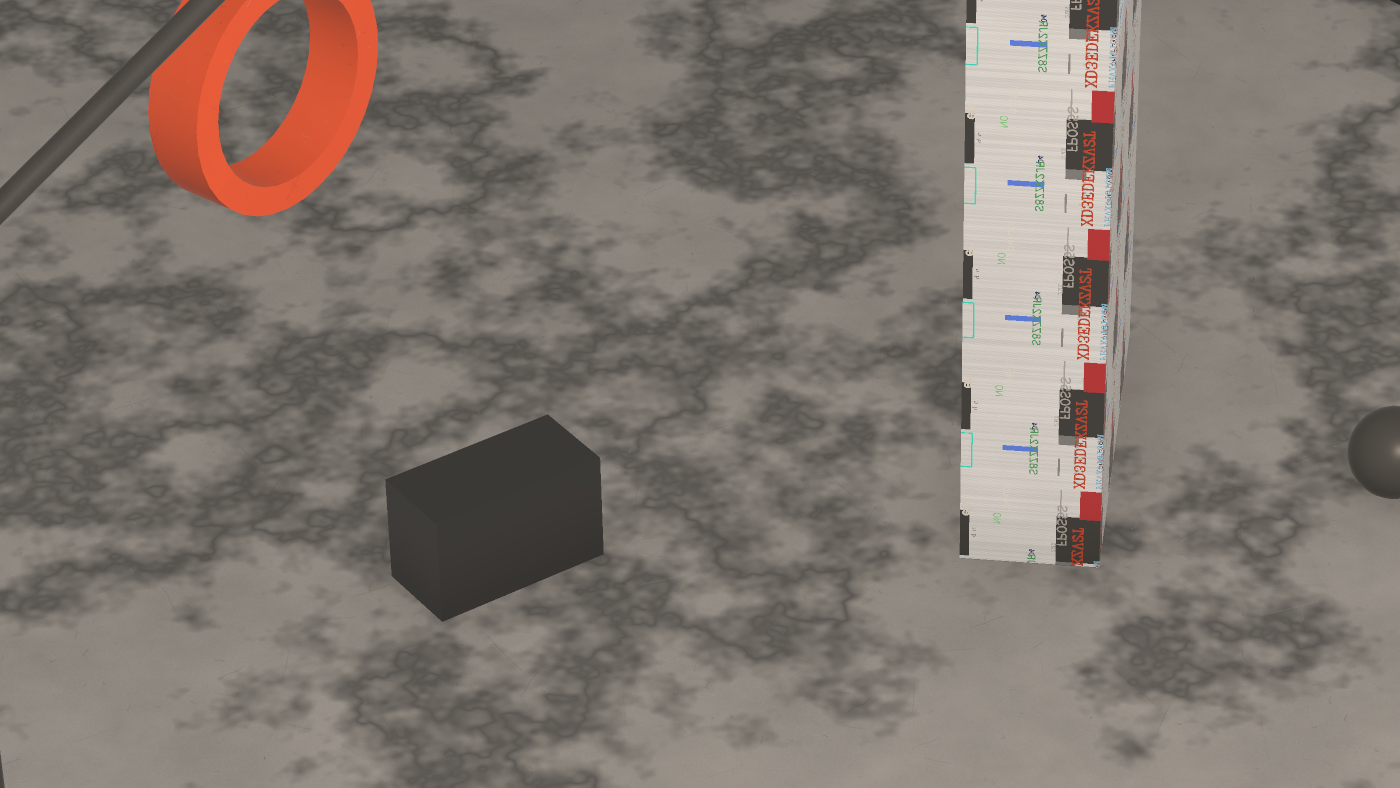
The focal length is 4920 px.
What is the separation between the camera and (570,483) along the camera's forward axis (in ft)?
6.723

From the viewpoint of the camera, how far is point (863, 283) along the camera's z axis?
7.385 ft

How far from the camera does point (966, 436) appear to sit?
2.036 meters

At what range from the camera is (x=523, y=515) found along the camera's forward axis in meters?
2.042

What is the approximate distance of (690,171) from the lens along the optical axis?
233.5 cm

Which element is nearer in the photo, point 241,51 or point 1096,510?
point 1096,510

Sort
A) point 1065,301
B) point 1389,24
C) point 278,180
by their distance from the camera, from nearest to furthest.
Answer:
point 278,180 → point 1065,301 → point 1389,24

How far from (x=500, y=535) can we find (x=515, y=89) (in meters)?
0.418

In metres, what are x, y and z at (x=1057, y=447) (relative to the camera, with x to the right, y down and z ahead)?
(0.148, 0.022, 2.033)

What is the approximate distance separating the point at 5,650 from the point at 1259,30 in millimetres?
750

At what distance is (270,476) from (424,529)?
5.13 inches

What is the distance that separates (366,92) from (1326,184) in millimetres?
632

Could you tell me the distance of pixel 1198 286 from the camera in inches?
88.33

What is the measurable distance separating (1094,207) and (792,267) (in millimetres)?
320

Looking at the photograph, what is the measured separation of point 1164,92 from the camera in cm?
238.7

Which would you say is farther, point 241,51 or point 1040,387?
point 241,51

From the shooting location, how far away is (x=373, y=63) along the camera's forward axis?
1.839 m

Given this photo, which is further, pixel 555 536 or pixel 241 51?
pixel 241 51

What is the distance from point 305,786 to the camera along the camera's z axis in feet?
6.411

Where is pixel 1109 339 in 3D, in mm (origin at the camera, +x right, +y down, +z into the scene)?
(169, -22, 2025)

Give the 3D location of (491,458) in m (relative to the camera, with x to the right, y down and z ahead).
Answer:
(-0.087, 0.027, 2.053)

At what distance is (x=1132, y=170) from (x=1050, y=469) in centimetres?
16.4

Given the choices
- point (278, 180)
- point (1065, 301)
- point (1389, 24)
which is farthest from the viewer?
point (1389, 24)
